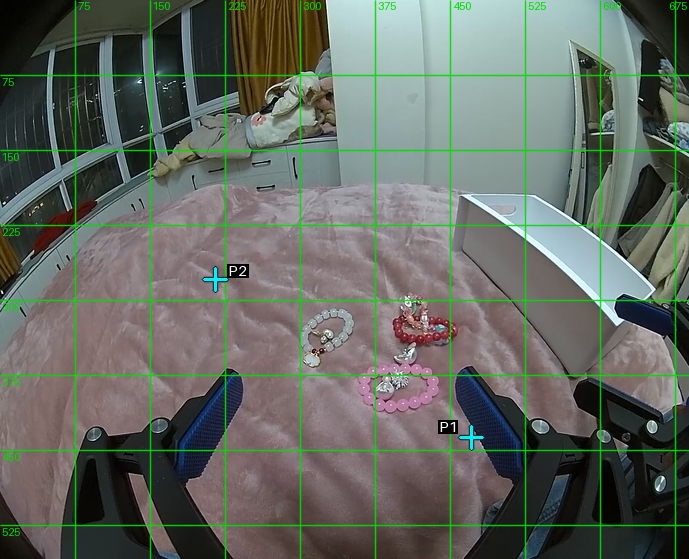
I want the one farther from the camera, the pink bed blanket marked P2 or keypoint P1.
The pink bed blanket marked P2 is farther.
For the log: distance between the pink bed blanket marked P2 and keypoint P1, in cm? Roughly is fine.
39 cm
